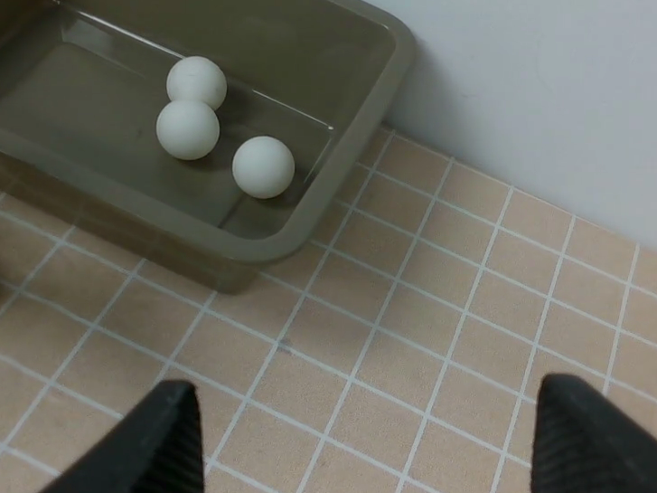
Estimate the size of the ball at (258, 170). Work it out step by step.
Actual size ≈ 4.0 cm
Endpoints: (241, 189), (284, 145)
Apparent size = √((284 − 241)² + (189 − 145)²) = 62 px
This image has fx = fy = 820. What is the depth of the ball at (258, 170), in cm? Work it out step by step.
Depth = focal length × actual size ÷ apparent size = 820 × 4.0 ÷ 62 = 52.9 cm
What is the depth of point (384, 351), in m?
0.49
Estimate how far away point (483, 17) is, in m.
0.53
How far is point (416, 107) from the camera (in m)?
0.60
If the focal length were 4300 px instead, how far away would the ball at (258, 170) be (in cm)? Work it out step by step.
Depth = focal length × actual size ÷ apparent size = 4300 × 4.0 ÷ 62 = 277.4 cm
